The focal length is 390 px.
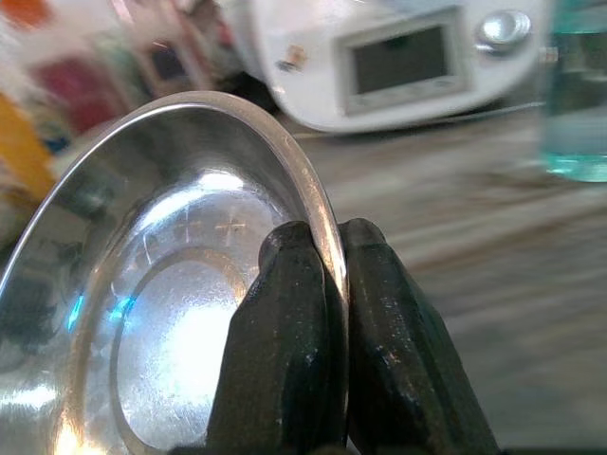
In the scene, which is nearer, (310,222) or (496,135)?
(310,222)

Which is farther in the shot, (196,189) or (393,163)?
(393,163)

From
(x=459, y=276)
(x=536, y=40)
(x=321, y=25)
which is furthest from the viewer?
(x=321, y=25)

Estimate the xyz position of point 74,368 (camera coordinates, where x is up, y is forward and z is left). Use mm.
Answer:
(-62, 161, 95)

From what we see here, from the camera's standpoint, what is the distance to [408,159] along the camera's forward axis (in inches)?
12.44

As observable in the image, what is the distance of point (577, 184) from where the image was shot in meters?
0.231

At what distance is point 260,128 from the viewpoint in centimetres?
10.1

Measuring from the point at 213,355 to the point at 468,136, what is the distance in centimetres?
28.1

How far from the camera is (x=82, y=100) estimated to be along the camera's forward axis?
16.98 inches

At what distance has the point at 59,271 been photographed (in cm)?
17.1

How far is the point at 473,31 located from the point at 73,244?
1.092 ft

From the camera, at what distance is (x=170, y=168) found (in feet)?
0.508

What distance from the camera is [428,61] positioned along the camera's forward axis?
33.1 centimetres

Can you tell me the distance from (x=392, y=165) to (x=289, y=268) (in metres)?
0.260

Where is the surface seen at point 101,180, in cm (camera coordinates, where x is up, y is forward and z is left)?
(1.7, 16.1, 8.4)

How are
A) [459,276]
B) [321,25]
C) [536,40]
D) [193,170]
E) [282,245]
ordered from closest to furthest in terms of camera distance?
[282,245], [193,170], [459,276], [536,40], [321,25]

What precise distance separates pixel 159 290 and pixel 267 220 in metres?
0.058

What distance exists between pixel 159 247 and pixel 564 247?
19.5 cm

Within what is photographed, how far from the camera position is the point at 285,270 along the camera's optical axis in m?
0.071

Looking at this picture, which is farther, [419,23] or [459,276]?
[419,23]

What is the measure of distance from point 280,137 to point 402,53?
0.289 metres

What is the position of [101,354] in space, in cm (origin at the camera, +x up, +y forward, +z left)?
(-5.6, 16.0, 8.4)

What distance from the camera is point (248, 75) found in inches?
18.97
